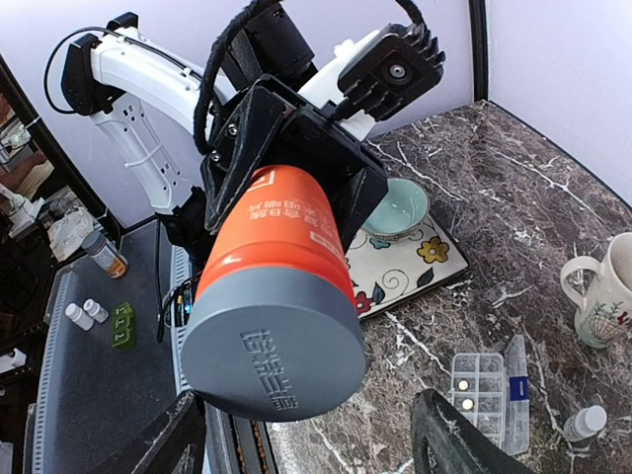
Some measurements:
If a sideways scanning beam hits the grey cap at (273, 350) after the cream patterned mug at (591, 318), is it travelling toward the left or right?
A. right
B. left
B
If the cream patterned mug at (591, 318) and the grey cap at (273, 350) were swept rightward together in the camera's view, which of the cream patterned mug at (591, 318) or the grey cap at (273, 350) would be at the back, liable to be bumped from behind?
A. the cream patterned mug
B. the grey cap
B
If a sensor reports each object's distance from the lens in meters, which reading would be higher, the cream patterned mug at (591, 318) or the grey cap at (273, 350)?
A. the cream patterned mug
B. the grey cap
A
